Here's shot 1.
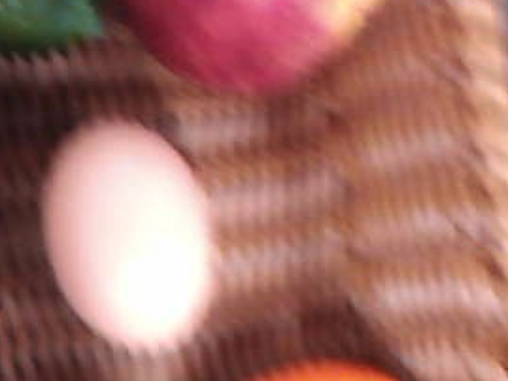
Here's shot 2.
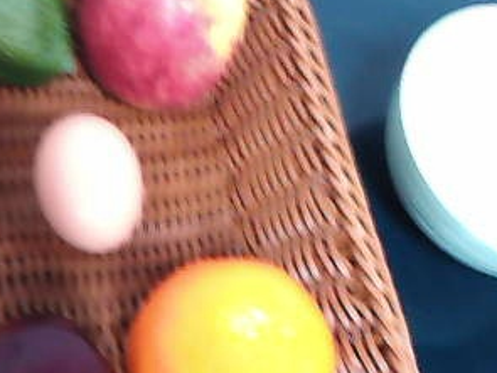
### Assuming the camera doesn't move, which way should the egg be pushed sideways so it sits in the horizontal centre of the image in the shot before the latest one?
right

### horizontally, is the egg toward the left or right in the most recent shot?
left

